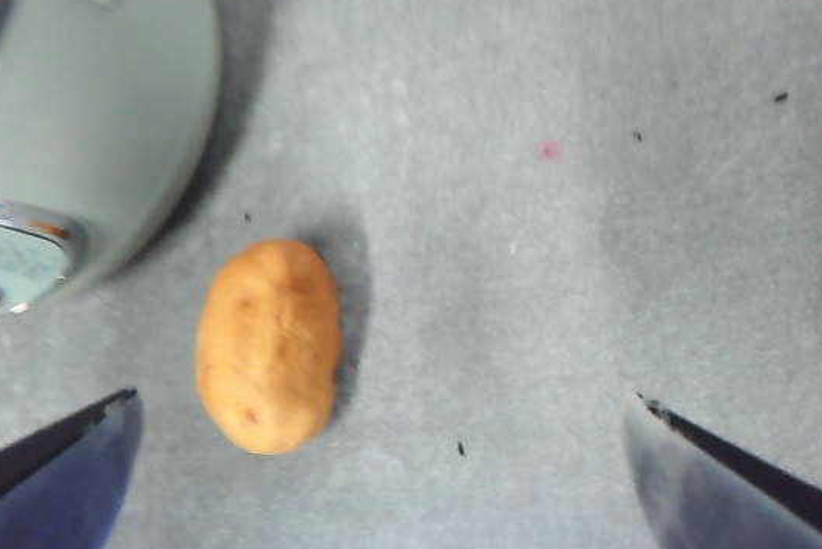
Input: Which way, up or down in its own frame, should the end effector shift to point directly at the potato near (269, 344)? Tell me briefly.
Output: Move down.
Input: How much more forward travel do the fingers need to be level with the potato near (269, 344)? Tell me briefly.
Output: Still 143 mm.
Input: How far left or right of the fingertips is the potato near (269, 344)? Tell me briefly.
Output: From here, 52 mm to the left.
